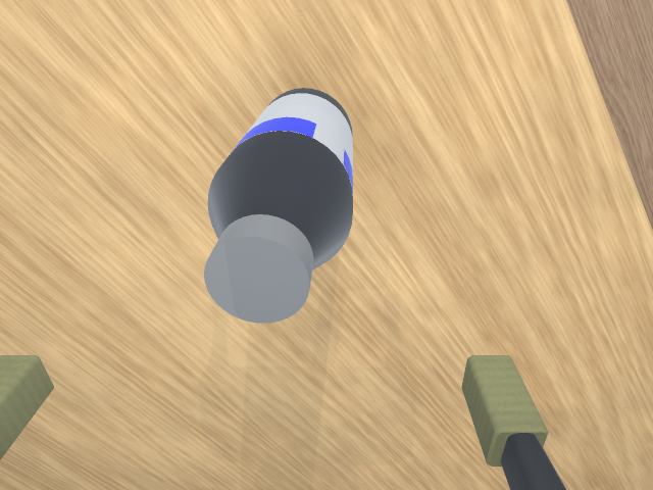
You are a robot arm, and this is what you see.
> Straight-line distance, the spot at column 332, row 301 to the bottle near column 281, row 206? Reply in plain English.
Between the spot at column 332, row 301 and the bottle near column 281, row 206, the distance is 182 mm.
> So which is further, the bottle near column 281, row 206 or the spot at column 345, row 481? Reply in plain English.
For the bottle near column 281, row 206 versus the spot at column 345, row 481, the deeper object is the spot at column 345, row 481.
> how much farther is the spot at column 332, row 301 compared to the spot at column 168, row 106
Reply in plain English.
With the spot at column 168, row 106 set to zero depth, the spot at column 332, row 301 sits at 65 mm.
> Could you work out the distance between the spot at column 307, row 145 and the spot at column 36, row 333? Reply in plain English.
The distance of the spot at column 307, row 145 from the spot at column 36, row 333 is about 312 mm.
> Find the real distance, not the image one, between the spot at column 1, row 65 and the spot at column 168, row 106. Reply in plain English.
Straight-line distance, the spot at column 1, row 65 to the spot at column 168, row 106: 92 mm.
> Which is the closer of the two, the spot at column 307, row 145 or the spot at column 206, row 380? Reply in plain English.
Comparing the spot at column 307, row 145 and the spot at column 206, row 380, the smaller distance from the camera belongs to the spot at column 307, row 145.
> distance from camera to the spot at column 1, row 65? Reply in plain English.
The range from the camera to the spot at column 1, row 65 is 228 mm.
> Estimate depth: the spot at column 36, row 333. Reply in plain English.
The spot at column 36, row 333 lies at roughly 332 mm from the camera.
